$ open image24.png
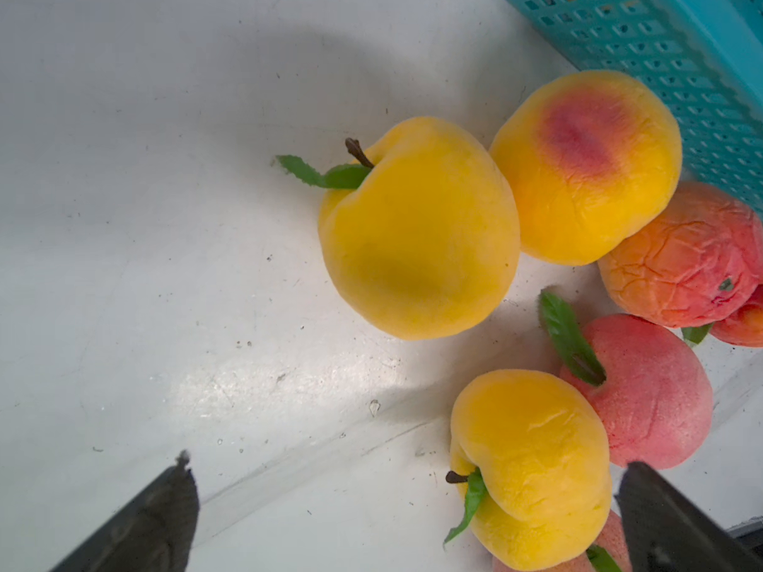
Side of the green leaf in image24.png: right.
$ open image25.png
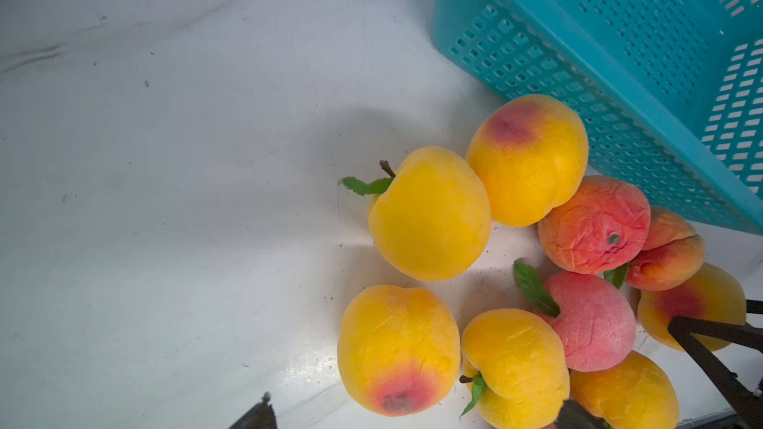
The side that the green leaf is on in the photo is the right.
